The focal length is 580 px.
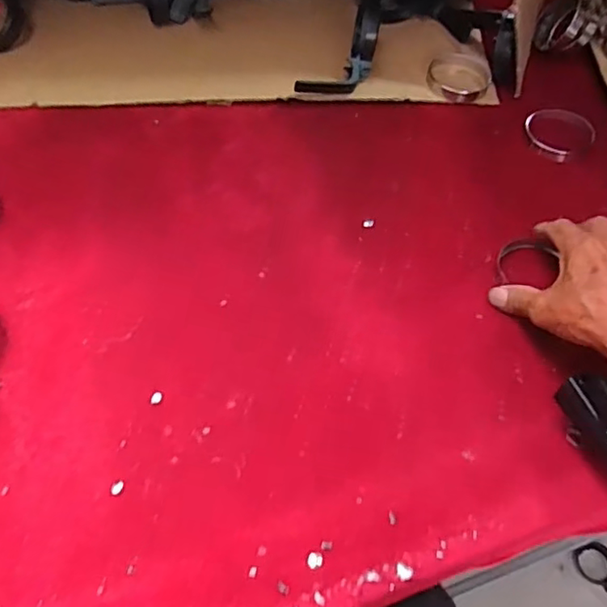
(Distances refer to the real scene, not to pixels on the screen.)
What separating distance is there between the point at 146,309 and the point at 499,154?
1.293ft

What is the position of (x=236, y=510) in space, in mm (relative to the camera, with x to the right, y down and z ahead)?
(-48, 148, 411)

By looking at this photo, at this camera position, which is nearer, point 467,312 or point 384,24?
point 467,312

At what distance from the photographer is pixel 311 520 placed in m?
0.409

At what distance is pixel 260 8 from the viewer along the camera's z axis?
77.1 centimetres

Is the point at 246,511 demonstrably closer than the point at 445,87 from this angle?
Yes

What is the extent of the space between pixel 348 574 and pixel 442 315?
23.0 centimetres

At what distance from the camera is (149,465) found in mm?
427

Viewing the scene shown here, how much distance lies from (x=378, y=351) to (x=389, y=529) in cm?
14.6

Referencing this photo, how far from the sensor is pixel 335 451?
0.438 meters

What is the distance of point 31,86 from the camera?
2.316 feet

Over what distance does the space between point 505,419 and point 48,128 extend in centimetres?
56.4

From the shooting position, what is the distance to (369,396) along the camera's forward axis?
18.33 inches

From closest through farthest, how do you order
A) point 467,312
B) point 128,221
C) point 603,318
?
1. point 603,318
2. point 467,312
3. point 128,221

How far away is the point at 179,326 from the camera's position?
1.638ft

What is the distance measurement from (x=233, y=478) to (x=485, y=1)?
2.174 feet

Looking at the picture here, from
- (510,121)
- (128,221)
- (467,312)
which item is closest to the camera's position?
(467,312)

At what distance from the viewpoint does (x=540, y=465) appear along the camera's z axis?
1.400 feet

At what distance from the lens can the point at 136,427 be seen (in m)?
0.443

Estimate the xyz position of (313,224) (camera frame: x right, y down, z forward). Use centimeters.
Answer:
(0.9, -7.6, 56.3)

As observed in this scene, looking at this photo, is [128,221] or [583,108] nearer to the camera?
[128,221]

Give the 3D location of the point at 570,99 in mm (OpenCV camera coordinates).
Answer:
(301, -231, 666)

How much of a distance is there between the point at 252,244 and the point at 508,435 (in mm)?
278
